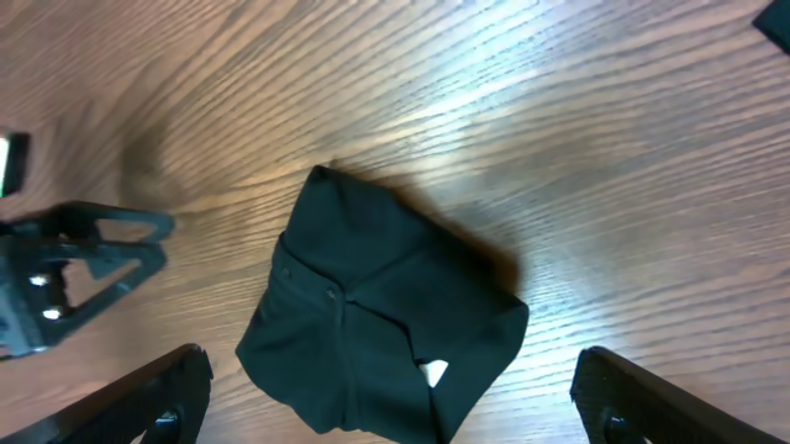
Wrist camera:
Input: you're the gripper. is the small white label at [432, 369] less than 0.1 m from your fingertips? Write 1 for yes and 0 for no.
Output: 0
